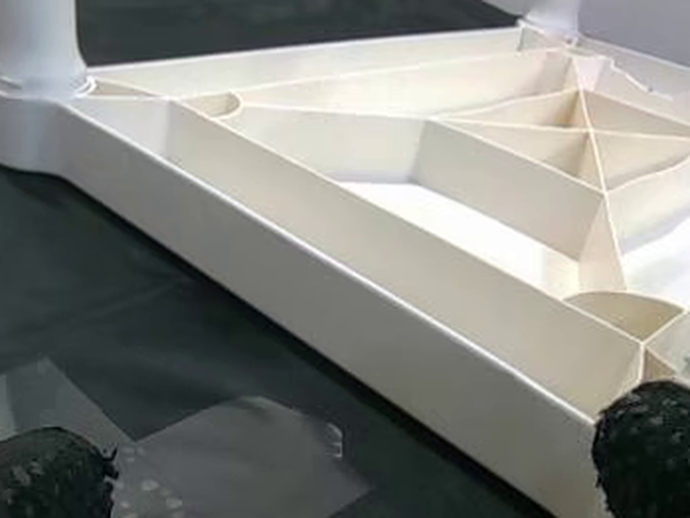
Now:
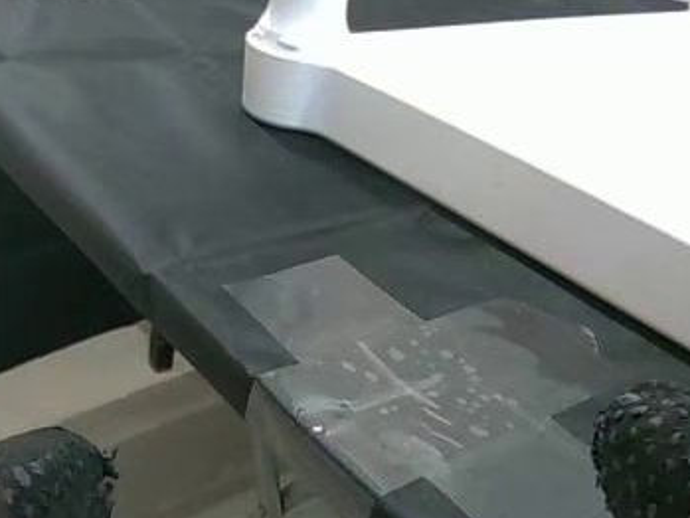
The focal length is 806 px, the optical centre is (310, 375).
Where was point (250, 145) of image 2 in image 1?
out of view
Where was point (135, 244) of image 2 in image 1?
out of view
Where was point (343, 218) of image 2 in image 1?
[67, 306]
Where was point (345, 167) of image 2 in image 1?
[90, 237]
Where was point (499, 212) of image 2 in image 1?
[250, 286]
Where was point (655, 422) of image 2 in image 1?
on the gripper
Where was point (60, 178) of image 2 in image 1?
out of view
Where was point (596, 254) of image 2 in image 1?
[348, 333]
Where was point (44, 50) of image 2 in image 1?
out of view
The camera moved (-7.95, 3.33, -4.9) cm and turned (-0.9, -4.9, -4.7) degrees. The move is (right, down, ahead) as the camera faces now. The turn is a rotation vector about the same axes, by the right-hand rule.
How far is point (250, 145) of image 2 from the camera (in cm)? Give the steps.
Same point in image 1: out of view, so can't triangulate
Depth ≈ 41.4 cm
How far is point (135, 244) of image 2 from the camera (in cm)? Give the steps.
Same point in image 1: out of view, so can't triangulate
Depth ≈ 32.6 cm
